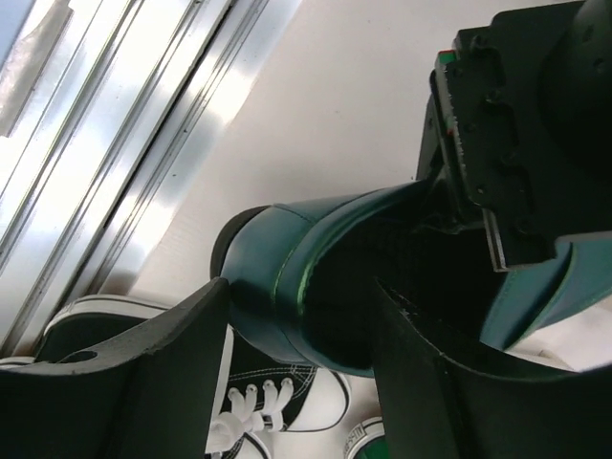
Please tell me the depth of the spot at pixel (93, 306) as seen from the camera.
26.2 centimeters

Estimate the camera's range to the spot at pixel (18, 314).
27.4 centimeters

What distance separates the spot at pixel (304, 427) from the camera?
32.9 centimeters

